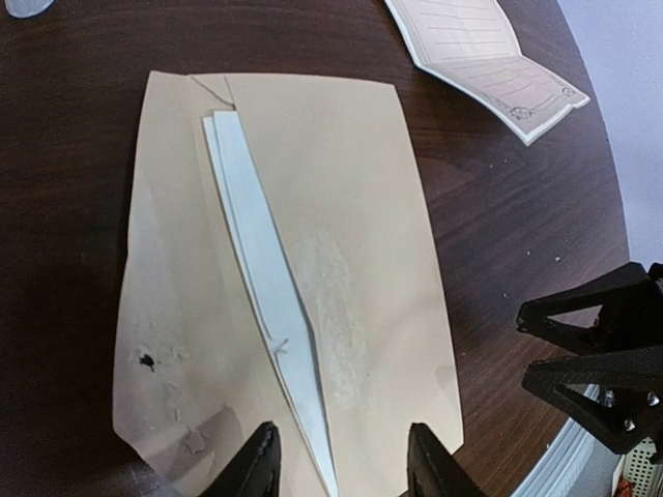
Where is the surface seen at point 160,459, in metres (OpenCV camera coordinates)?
(-0.067, 0.074, 0.103)

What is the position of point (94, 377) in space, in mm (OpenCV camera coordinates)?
(-85, 41, 95)

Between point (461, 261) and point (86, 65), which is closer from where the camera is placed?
point (86, 65)

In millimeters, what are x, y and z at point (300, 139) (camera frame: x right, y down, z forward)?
(-17, -51, 142)

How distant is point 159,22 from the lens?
10.9cm

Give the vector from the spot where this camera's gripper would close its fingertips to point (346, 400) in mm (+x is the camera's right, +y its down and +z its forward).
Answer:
(2, 10, 53)

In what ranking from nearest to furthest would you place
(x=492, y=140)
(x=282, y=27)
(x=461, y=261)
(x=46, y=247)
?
1. (x=46, y=247)
2. (x=282, y=27)
3. (x=461, y=261)
4. (x=492, y=140)

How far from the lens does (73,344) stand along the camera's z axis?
0.09m

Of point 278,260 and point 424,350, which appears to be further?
point 424,350

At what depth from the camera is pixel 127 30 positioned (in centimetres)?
10.2

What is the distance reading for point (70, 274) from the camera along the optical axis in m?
0.09

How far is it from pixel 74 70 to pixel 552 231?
34.4cm

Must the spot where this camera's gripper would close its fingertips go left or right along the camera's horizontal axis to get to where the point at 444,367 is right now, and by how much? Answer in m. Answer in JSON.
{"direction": "right", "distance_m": 0.057}

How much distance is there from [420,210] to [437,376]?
3.54 inches

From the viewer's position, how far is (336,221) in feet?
0.49

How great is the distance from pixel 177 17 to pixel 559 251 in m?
0.33

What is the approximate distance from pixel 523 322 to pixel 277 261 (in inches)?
5.28

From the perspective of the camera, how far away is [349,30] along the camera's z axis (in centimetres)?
16.2

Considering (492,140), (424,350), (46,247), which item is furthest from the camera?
(492,140)

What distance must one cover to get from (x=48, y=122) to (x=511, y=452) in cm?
34.6

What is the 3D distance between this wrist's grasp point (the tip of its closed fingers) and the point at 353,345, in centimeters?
5.9

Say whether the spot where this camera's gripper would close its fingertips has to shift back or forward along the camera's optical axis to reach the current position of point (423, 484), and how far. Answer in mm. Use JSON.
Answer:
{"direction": "back", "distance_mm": 18}

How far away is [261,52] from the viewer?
0.14 m

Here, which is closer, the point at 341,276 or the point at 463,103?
the point at 341,276

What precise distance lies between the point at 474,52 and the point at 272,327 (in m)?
0.25

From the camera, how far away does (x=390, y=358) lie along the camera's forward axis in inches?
6.33

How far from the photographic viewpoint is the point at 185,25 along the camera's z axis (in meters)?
0.12
